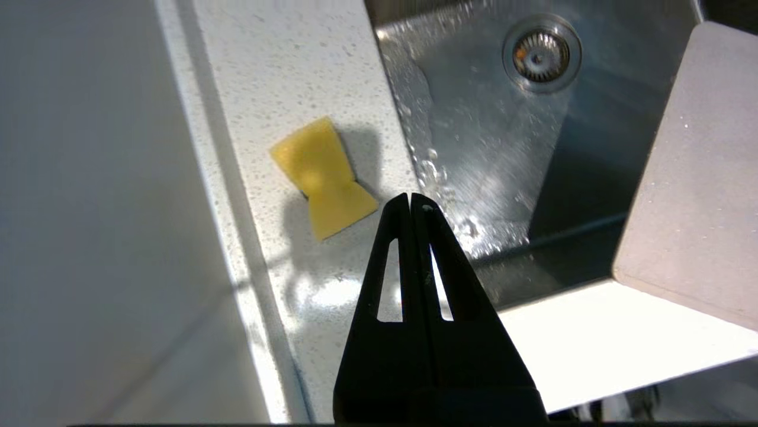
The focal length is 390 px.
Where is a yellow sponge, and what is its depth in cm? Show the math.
Location: (309, 156)
Endpoints: (296, 131), (349, 225)
Size in pixels = √((349 - 296)² + (225 - 131)²) = 108 px
True size ≈ 9.5 cm
Depth = focal length · true size / size in pixels = 390 · 9.5 / 108 = 34.3 cm
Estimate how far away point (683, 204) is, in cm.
34.6
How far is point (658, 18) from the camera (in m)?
0.54
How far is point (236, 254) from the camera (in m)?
0.31
